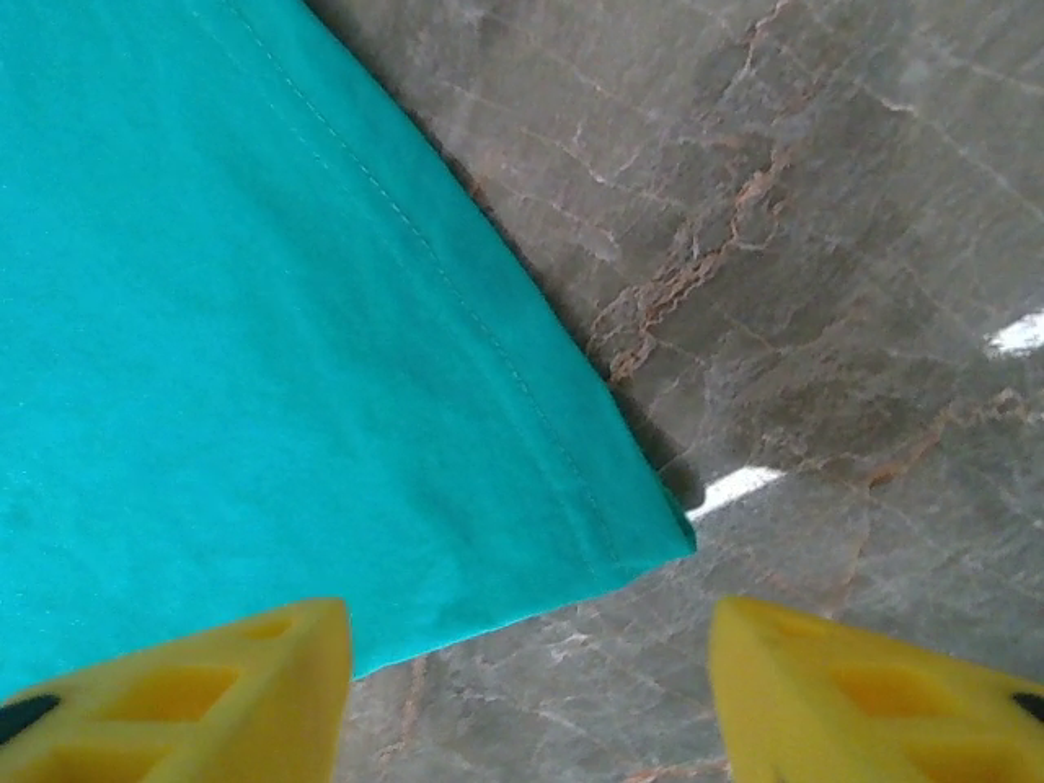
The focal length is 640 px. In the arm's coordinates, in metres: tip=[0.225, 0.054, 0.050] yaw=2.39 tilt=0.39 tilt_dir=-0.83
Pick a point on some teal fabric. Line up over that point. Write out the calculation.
Teal fabric: pixel (291, 382)
Spot straight below the gripper: (598, 500)
Gap right in the image ≈ -0.070 m
Gap up in the image ≈ 0.014 m
Image right, in the arm's axes = (cos(yaw), sin(yaw)) = (cos(2.39), sin(2.39)) = (-0.731, 0.683)
Image up, in the arm's axes = (-sin(yaw), cos(yaw)) = (-0.683, -0.731)
Move = gap right * image right + gap up * image up = -0.070 * (-0.731, 0.683) + 0.014 * (-0.683, -0.731) = (0.042, -0.058) m
Target = tip + move = (0.225, 0.054) + (0.042, -0.058) = (0.267, -0.004) m
Length of the move = sqrt(0.042^2 + (-0.058)^2) = 0.072 m
Lined up already (within 0.02 m)? 0.072 >= 0.02, so no
